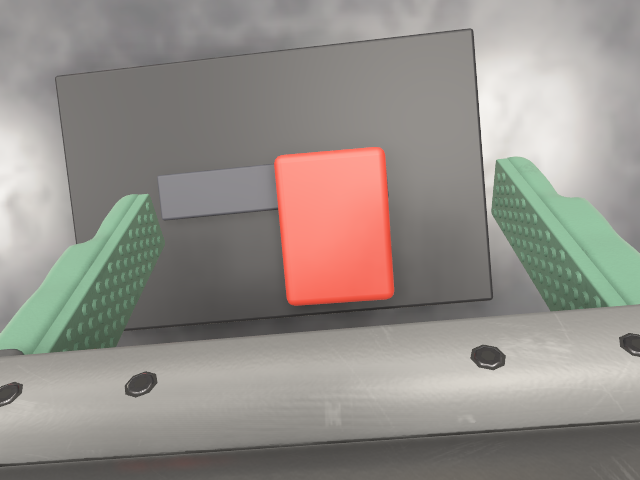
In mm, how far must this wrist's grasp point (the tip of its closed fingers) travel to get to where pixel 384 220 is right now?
89

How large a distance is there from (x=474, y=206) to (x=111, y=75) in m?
0.201

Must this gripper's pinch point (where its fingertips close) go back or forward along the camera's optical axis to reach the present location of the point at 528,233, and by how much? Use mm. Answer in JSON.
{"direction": "back", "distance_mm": 32}

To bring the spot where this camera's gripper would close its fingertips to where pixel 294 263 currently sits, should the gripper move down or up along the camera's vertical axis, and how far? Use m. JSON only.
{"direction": "down", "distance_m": 0.024}

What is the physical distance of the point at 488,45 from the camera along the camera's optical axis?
10.43 inches

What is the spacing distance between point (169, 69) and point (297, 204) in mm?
98

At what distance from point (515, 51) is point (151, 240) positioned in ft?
0.708

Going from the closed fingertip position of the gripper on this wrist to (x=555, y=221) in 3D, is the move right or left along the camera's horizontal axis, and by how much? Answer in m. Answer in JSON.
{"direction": "right", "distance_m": 0.057}

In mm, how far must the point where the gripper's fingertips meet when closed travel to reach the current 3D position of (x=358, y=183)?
84

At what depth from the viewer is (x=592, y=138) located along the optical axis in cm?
26.5

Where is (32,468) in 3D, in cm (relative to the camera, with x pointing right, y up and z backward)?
(-3.7, -2.9, -6.3)

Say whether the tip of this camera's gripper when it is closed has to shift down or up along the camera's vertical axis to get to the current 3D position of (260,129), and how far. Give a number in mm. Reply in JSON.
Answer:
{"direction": "up", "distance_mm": 45}

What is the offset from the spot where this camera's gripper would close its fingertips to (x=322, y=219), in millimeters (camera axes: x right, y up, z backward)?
(0, -2, -84)

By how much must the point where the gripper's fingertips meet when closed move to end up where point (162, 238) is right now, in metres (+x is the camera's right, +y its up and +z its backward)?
(-0.055, -0.012, -0.005)

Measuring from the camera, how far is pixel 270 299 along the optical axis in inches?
10.36

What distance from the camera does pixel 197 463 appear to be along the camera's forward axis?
60 mm

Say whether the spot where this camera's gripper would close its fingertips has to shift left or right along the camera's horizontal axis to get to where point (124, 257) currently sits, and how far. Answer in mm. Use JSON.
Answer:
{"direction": "left", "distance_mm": 56}

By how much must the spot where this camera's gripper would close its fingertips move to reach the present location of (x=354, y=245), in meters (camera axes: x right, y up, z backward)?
(0.017, -0.015, -0.085)

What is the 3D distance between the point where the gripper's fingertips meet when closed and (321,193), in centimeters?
8.3

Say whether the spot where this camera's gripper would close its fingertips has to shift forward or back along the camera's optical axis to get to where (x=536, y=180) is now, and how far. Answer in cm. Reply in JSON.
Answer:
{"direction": "back", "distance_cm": 2.5}
